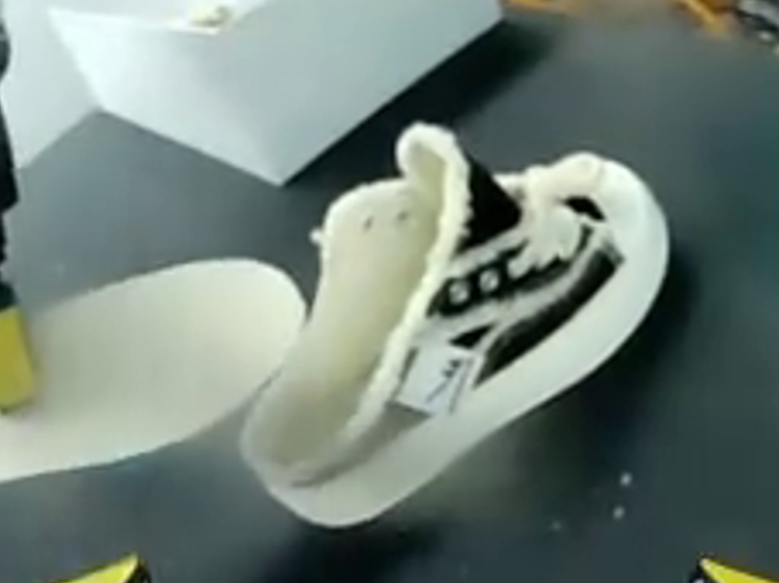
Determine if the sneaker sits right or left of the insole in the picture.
right
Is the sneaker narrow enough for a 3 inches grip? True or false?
false
